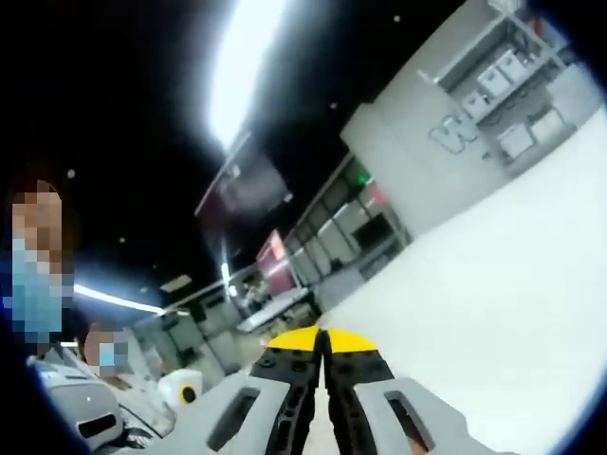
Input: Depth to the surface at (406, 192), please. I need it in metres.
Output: 2.626
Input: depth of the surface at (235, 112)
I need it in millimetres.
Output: 1473
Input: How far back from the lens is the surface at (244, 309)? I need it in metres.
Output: 4.815
